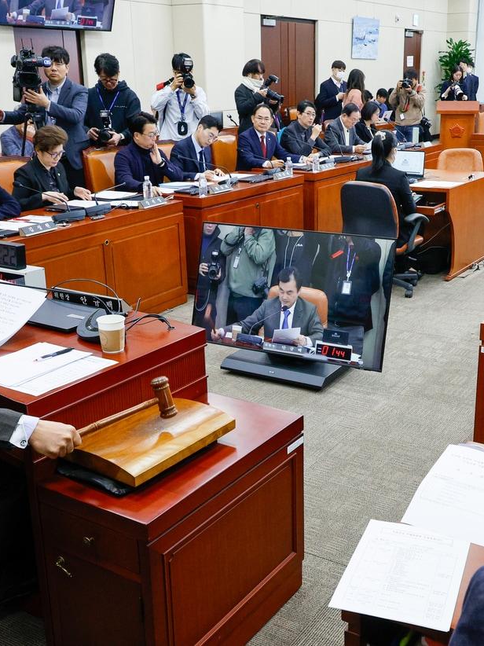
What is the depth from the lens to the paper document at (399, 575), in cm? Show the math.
Opposite edges: (348, 561), (459, 588)
True size across the view ≈ 20.7 cm
Apparent size = √((459 − 348)² + (588 − 561)²) = 114 px
Focal length ≈ 720 px
Depth = focal length × true size / apparent size = 720 × 20.7 / 114 = 130.7 cm
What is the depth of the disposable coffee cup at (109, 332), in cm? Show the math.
Opposite edges: (111, 314), (111, 354)
True size across the view ≈ 11.1 cm
Apparent size = 354 − 314 = 40 px
Depth = focal length × true size / apparent size = 720 × 11.1 / 40 = 199.8 cm
